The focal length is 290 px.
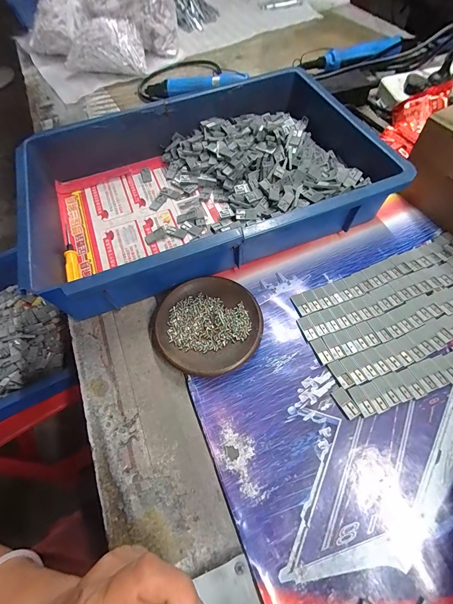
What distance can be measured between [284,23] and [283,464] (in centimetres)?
100.7

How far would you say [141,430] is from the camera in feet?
0.897

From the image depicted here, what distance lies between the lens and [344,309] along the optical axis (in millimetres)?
321

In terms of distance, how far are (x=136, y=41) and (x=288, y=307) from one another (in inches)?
26.42

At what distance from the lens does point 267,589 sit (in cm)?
21.1

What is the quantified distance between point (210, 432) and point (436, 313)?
27.1cm

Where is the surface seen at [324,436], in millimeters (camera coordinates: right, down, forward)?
(90, 123, 263)

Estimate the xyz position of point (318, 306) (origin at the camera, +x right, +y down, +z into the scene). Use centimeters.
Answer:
(10.5, 0.6, 32.4)

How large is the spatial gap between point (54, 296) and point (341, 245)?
0.333 meters

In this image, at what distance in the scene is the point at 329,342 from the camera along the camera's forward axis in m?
0.304

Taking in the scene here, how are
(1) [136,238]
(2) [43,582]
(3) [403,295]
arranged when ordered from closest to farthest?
(2) [43,582], (3) [403,295], (1) [136,238]

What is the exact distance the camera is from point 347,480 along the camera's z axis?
246mm

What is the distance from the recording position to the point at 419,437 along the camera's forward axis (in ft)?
0.851

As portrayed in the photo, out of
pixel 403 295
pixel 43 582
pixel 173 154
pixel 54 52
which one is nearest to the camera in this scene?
pixel 43 582

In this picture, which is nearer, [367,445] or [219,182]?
[367,445]

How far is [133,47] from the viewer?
588 millimetres

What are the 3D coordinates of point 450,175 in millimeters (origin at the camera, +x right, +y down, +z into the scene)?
(266, -150, 339)

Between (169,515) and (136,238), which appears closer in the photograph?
(169,515)

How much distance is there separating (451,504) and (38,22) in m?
1.110

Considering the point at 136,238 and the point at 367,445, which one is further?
the point at 136,238

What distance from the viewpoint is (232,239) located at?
0.285m

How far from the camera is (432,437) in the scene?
0.848ft

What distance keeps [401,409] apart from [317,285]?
152mm
